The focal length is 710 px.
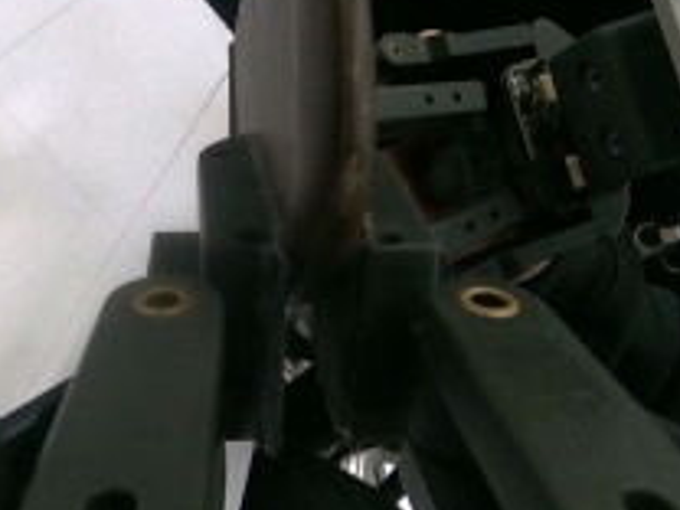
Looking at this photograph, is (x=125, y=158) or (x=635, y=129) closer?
(x=635, y=129)

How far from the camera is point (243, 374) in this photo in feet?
0.294

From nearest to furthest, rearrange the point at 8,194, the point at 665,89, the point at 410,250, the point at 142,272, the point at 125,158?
the point at 410,250, the point at 665,89, the point at 8,194, the point at 142,272, the point at 125,158

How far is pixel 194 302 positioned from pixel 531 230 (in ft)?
0.560

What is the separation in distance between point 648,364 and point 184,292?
0.378 meters

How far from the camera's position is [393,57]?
22.2 cm

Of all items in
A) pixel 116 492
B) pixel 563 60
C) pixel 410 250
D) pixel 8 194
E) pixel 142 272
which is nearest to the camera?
pixel 116 492

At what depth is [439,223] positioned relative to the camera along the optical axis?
0.215 meters

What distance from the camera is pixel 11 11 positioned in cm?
31.1

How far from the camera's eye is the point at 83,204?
0.972ft

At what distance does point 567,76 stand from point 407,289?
16.7cm

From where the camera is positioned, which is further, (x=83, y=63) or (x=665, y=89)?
(x=83, y=63)

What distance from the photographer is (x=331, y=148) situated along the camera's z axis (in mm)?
78

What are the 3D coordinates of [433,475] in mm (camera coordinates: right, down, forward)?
(10, 26, 84)

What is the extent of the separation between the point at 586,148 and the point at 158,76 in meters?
0.253

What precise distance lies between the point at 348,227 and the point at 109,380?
0.106 ft

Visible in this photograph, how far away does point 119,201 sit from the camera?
0.319m

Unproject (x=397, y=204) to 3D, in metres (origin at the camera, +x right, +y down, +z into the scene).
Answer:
(0.007, -0.007, 0.096)

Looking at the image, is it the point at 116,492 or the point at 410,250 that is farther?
the point at 410,250

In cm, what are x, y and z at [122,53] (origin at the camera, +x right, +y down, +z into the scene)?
(-11.9, -11.0, 37.5)

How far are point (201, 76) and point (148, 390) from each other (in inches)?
15.68

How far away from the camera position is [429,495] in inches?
3.25

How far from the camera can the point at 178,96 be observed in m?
0.404
